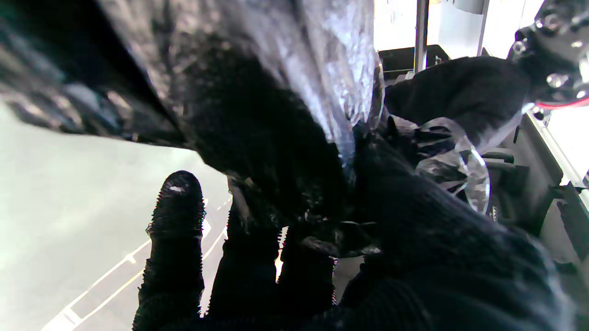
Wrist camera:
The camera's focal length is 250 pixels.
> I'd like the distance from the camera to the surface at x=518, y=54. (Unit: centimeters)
18.7 cm
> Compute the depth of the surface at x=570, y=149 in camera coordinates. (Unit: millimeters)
2271 mm
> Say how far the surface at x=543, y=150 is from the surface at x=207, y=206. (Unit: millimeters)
3411 mm
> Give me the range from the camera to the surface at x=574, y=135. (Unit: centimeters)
225.4 cm
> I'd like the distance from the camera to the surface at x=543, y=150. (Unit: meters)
2.527 m
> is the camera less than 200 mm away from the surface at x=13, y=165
no
